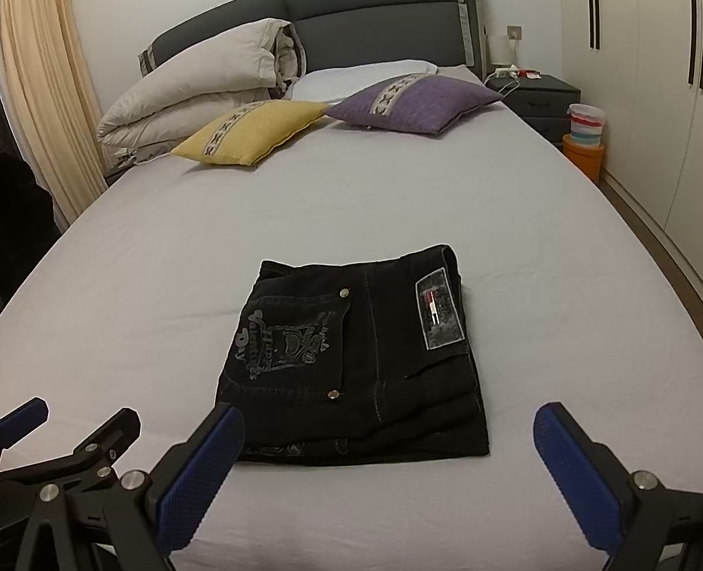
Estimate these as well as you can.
closest to cam between the surface at (628,400) and the nightstand near (540,95)?
The surface at (628,400).
Camera distance of the jeans near (364,358)?
About 0.325 metres.
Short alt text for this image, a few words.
Folded black jeans on a bed
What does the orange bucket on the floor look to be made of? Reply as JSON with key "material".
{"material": "plastic"}
Compute the depth of the surface at (554,318) in camera coordinates.
About 0.335 metres.
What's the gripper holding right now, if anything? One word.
Nothing
